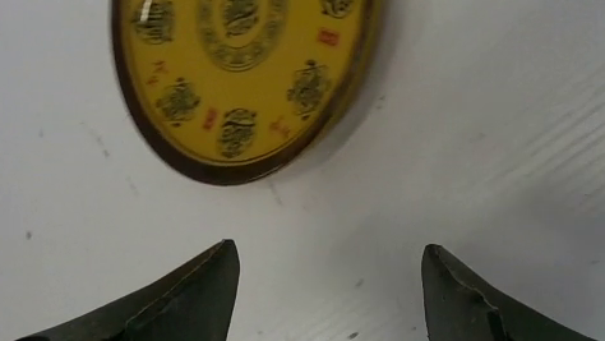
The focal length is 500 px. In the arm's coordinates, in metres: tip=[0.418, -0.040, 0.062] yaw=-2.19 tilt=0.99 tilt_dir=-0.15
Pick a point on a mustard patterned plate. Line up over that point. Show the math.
Mustard patterned plate: at (245, 1)
Spot straight below the gripper: (407, 241)
Error right in the picture ≈ -0.080 m
Error up in the picture ≈ 0.104 m
Picture right, in the arm's axes = (cos(yaw), sin(yaw)) = (cos(-2.19), sin(-2.19)) = (-0.580, -0.814)
Picture up, in the arm's axes = (-sin(yaw), cos(yaw)) = (0.814, -0.580)
Move = error right * picture right + error up * picture up = -0.080 * (-0.580, -0.814) + 0.104 * (0.814, -0.580) = (0.131, 0.005) m
Goal = tip + move = (0.418, -0.040) + (0.131, 0.005) = (0.549, -0.035) m
Distance to move = sqrt(0.131^2 + 0.005^2) = 0.131 m
Lined up to begin with (within 0.02 m)? 0.131 >= 0.02, so no
